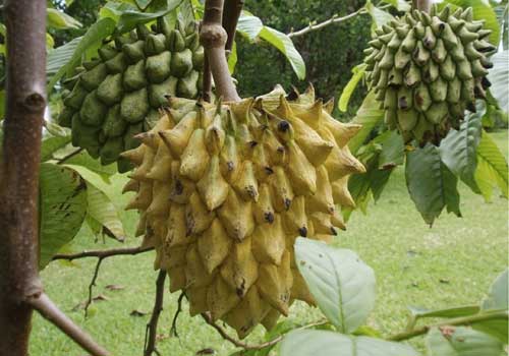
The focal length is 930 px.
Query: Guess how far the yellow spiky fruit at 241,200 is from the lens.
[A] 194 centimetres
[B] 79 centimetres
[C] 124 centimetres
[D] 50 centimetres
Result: [D] 50 centimetres
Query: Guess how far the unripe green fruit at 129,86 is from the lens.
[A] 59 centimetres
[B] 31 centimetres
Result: [A] 59 centimetres
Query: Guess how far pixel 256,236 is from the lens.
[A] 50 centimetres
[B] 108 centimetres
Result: [A] 50 centimetres
